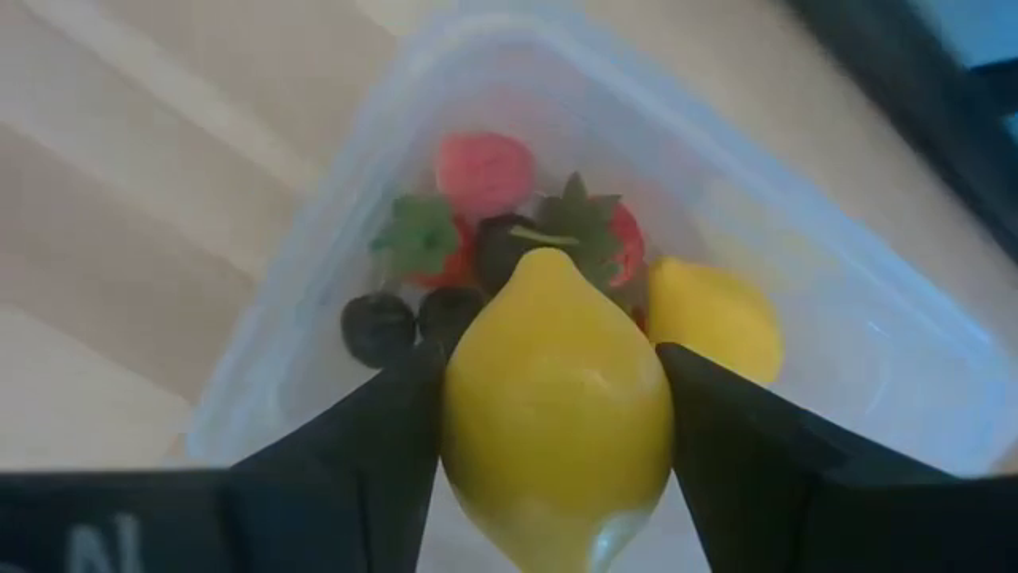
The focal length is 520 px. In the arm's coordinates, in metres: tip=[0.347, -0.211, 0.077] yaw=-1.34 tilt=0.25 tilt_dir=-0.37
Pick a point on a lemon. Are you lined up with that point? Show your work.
Lemon: at (555, 403)
Spot straight below the gripper: (557, 373)
Offset right in the picture ~ -0.006 m
Offset up in the picture ~ 0.004 m
Picture right, in the arm's axes = (cos(yaw), sin(yaw)) = (cos(-1.34), sin(-1.34)) = (0.229, -0.973)
Picture up, in the arm's axes = (-sin(yaw), cos(yaw)) = (0.973, 0.229)
Move = offset right * picture right + offset up * picture up = -0.006 * (0.229, -0.973) + 0.004 * (0.973, 0.229) = (0.003, 0.007) m
Target = tip + move = (0.347, -0.211) + (0.003, 0.007) = (0.350, -0.204) m
Length of the move = sqrt(0.003**2 + 0.007**2) = 0.008 m
Lined up (within 0.02 m)? 0.008 < 0.02, so yes
